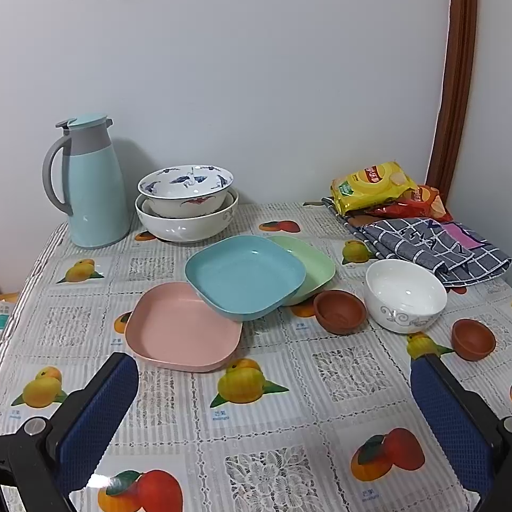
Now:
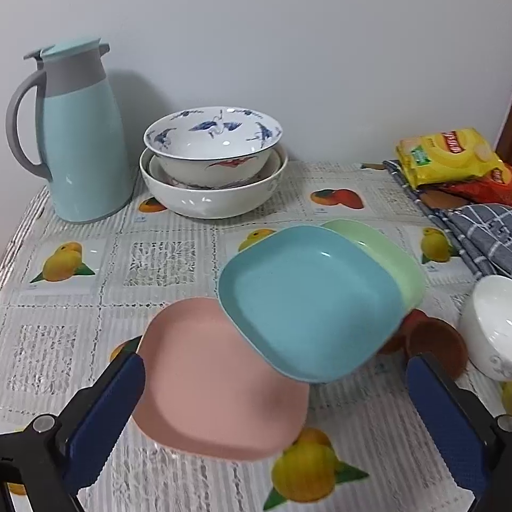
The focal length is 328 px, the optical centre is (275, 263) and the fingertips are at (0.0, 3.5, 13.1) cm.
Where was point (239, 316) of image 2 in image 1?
[198, 289]
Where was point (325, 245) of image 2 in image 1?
[256, 246]
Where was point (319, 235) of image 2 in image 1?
[252, 240]
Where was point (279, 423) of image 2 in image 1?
[222, 349]
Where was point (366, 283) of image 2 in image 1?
[281, 264]
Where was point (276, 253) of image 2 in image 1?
[224, 252]
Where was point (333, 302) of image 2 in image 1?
[260, 279]
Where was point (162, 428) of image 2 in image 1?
[146, 357]
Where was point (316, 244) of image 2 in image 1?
[249, 245]
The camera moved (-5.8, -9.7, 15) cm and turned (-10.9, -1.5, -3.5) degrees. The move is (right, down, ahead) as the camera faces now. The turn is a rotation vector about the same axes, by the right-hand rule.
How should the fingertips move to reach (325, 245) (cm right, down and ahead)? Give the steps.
In image 1: (256, 246)
Lens distortion: small
Without the rotation = (256, 246) rotated by (10.9, 1.5, 3.5) degrees = (267, 181)
Shift in y = 181 - 245 = -64 px
Pixels from centre = 181 - 263 = -82 px
Depth = (focal length · move down - pixels from centre · move ahead) / shift = (328 · (-9.7) - (-82) · 15) / (-64) = (-3181.6 - (-1230)) / (-64) = -1951.6 / (-64) = 30.5 cm
Right of the camera = (x - centre x) · depth / focal length = (325 - 275) · 30.5 / 328 = 4.6 cm
Down from the camera = (y - centre y) · depth / focal length = (245 - 263) · 30.5 / 328 = -1.7 cm
Offset = (right, down, depth) - fingertips = (4.6, -1.7, 30.5) - (0.0, 3.5, 13.1) = (4.6, -5.2, 17.4) cm
Would closing now pinch that exact spot? no
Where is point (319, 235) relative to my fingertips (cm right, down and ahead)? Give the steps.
In image 1: (252, 240)
Lens distortion: small
Without the rotation = (252, 240) rotated by (10.9, 1.5, 3.5) degrees = (263, 175)
Shift in y = 175 - 235 = -60 px
Pixels from centre = 175 - 263 = -88 px
Depth = (focal length · move down - pixels from centre · move ahead) / shift = (328 · (-9.7) - (-88) · 15) / (-60) = (-3181.6 - (-1320)) / (-60) = -1861.6 / (-60) = 31.0 cm
Right of the camera = (x - centre x) · depth / focal length = (319 - 275) · 31.0 / 328 = 4.2 cm
Down from the camera = (y - centre y) · depth / focal length = (235 - 263) · 31.0 / 328 = -2.6 cm
Offset = (right, down, depth) - fingertips = (4.2, -2.6, 31.0) - (0.0, 3.5, 13.1) = (4.2, -6.1, 17.9) cm
Would closing now pinch that exact spot? no
